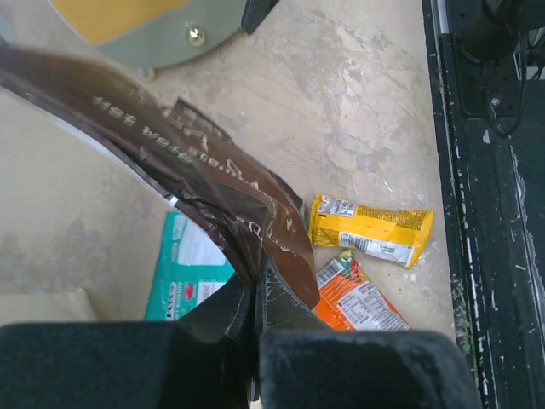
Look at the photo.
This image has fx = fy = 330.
Measure the point at (121, 53) to the teal pouch located at (188, 260), straight line. (in cm)
Answer: Approx. 25.3 cm
Please report the distance between the lens and the teal pouch located at (188, 260). (in cm)
Answer: Approx. 35.7 cm
Compute the depth of the point at (530, 204) in camera coordinates. (in cm)
Answer: Approx. 36.4 cm
what's the real distance the point at (462, 256) to the point at (274, 96)
(in cm)
Answer: Approx. 29.7 cm
please estimate depth for the point at (121, 53)
(in cm)
Answer: Approx. 38.3 cm
